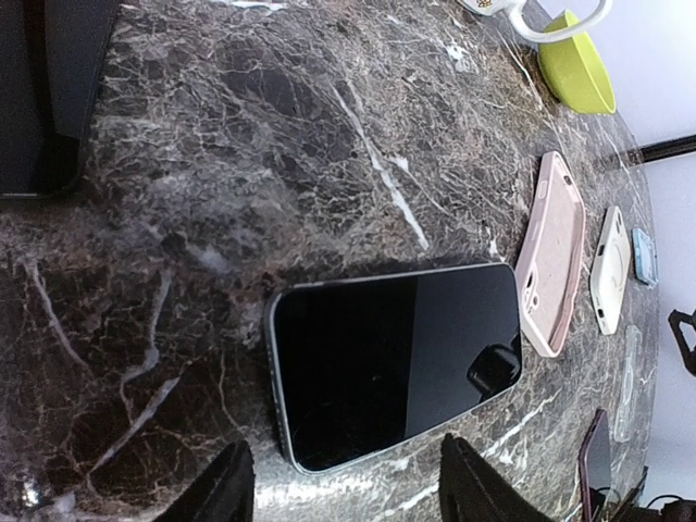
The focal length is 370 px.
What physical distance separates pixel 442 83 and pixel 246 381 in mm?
188

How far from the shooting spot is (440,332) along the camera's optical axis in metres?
0.160

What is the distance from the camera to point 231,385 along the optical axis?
0.379ft

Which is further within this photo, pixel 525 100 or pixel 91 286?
pixel 525 100

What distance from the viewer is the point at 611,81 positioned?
1.628 feet

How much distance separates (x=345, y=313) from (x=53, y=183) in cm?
10.6

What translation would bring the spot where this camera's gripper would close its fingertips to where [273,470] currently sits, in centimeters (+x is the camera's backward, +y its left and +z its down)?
(-2.7, 2.6, 2.1)

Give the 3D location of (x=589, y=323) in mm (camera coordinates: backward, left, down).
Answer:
(-290, -233, 56)

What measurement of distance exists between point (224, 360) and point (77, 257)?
5.7 cm

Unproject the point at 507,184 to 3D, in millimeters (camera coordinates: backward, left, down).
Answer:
(-222, -109, -51)

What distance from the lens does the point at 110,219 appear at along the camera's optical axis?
0.099 m

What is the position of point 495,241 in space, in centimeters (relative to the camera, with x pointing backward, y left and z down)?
(-20.6, -9.1, -1.2)

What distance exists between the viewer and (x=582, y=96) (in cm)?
26.7

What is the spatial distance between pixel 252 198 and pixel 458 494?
0.111 metres

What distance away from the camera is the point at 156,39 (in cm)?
10.9

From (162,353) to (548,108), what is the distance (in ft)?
1.167

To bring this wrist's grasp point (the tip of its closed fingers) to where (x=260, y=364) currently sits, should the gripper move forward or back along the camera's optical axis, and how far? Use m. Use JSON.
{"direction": "forward", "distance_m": 0.030}

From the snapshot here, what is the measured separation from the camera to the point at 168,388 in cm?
10.4

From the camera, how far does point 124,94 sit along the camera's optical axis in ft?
0.338

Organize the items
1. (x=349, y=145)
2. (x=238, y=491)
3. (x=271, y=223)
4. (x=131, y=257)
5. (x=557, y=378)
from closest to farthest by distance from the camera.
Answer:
(x=238, y=491)
(x=131, y=257)
(x=271, y=223)
(x=349, y=145)
(x=557, y=378)

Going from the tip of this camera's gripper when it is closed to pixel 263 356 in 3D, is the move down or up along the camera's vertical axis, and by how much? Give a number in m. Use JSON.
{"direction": "up", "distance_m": 0.022}

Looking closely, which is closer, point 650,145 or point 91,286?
point 91,286

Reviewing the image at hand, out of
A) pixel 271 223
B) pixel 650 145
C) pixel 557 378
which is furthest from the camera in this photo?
pixel 650 145

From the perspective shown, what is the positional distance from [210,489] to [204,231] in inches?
3.11

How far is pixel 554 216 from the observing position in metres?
0.252

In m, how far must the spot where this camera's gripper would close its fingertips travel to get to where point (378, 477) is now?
0.067
